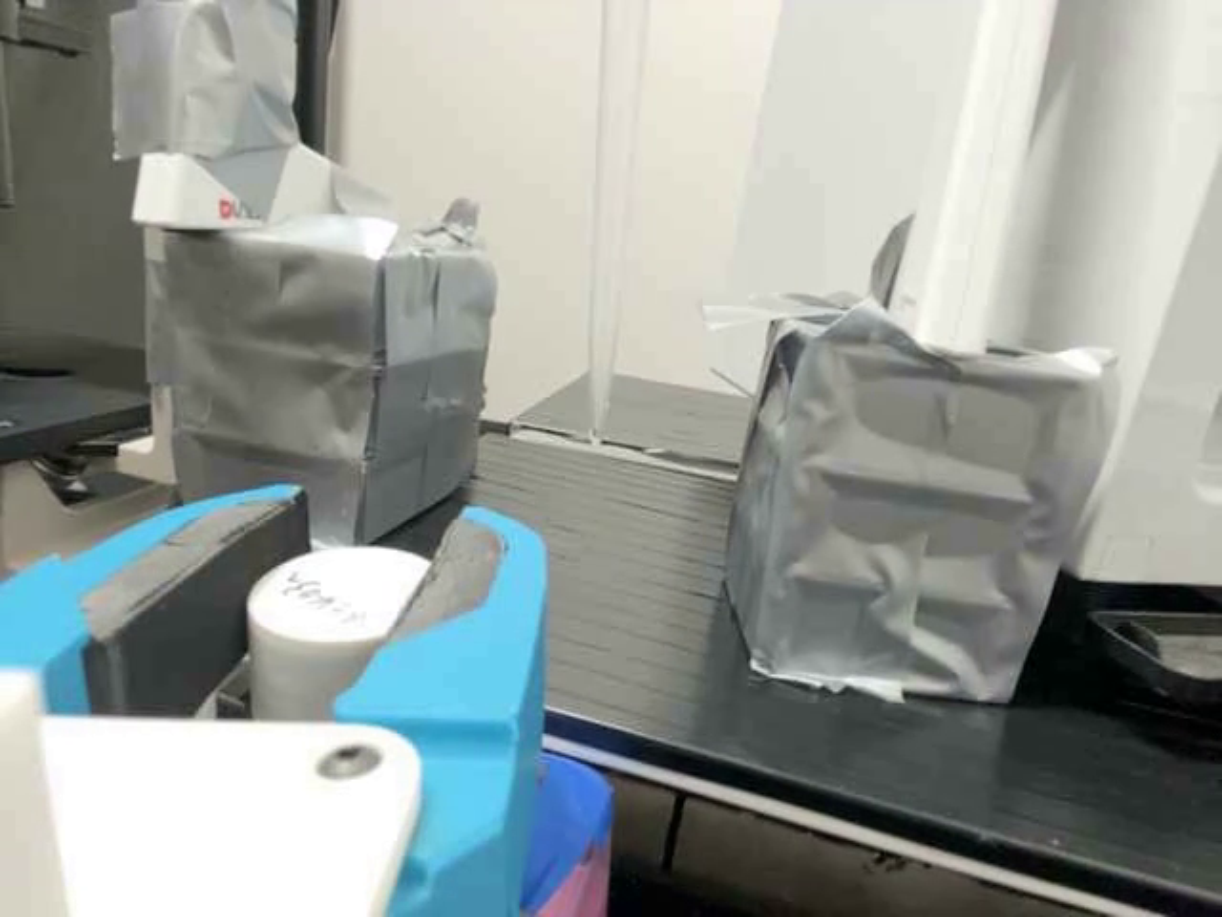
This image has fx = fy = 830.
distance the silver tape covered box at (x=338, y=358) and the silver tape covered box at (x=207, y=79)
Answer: Around 10.2 centimetres
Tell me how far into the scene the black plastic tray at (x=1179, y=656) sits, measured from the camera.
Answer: Around 27.4 centimetres
